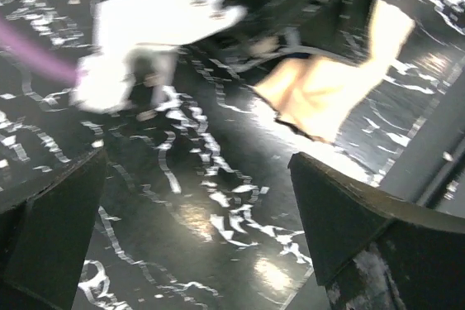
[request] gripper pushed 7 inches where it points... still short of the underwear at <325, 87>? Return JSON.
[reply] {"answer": false}
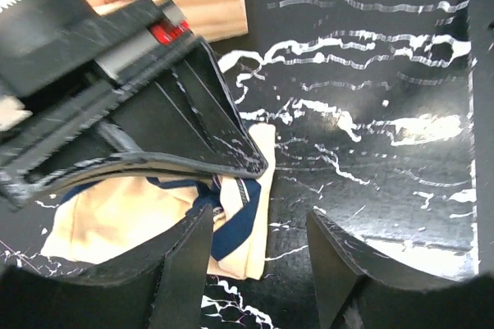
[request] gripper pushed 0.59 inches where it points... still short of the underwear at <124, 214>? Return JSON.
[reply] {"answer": true}
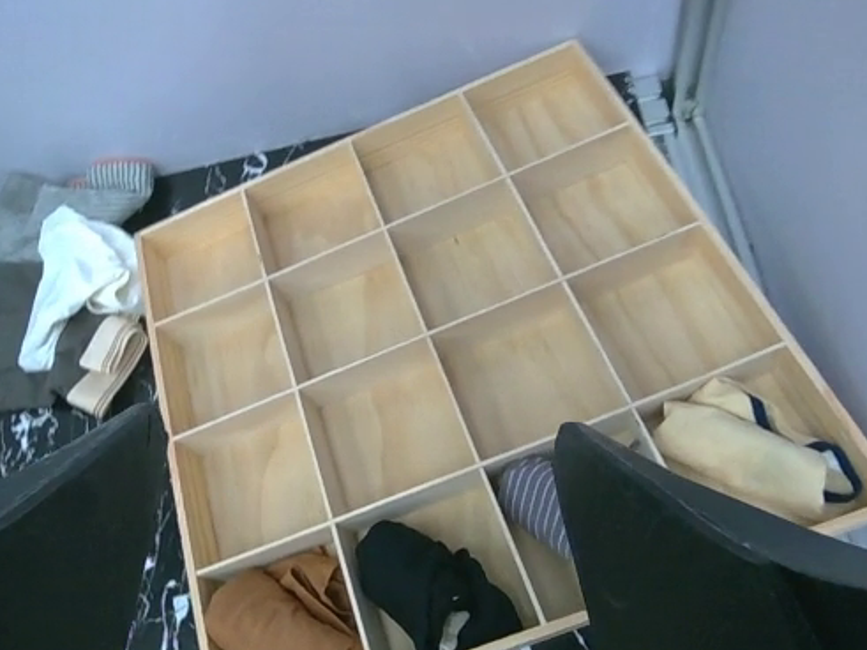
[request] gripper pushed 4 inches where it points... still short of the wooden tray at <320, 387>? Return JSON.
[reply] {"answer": true}
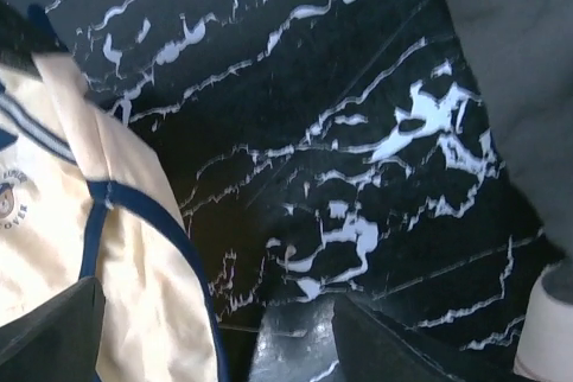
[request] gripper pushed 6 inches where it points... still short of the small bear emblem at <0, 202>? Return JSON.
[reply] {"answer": false}
